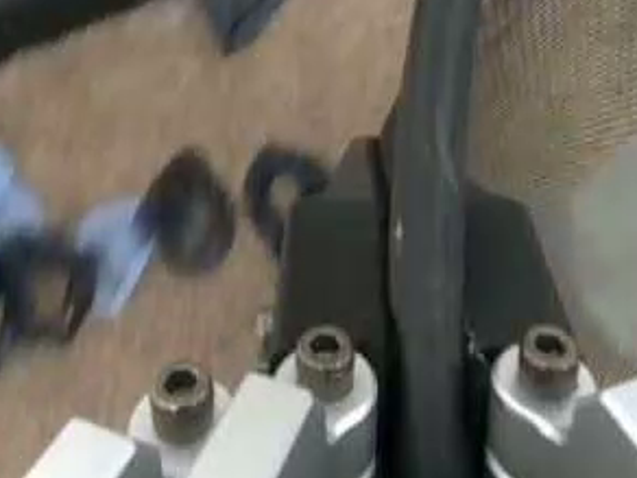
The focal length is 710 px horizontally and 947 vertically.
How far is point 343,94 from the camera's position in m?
0.501

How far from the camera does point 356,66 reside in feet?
1.667

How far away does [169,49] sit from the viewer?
470 mm

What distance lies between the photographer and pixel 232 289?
44.8 cm

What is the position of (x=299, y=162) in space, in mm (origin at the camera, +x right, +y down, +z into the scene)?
(-12, -39, 480)

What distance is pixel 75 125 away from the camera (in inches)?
17.42

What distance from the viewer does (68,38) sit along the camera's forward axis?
44.5cm

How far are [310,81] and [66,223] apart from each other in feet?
0.586

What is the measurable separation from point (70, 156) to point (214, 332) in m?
0.121

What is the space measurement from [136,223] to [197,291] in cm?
4.9

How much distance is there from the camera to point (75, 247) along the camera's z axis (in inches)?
16.69

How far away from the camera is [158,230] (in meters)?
0.443

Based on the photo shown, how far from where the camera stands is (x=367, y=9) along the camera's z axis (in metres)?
0.520

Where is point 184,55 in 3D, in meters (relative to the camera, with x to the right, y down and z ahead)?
(-0.089, -0.093, 0.473)

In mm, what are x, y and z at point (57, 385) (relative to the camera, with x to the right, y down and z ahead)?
(-146, 61, 403)
